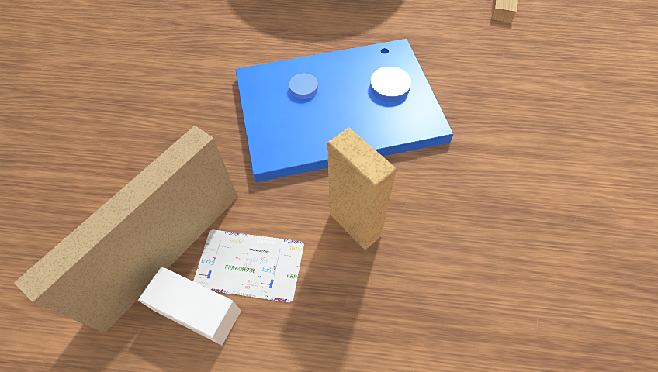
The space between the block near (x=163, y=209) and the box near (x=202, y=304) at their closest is 1.2 cm.
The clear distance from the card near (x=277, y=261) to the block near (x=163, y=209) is 0.4 cm.
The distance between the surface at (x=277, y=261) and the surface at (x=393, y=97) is 20.1 cm.
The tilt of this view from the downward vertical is 31 deg.
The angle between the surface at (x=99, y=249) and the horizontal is 90 deg.
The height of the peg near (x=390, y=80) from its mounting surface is 0.9 cm.
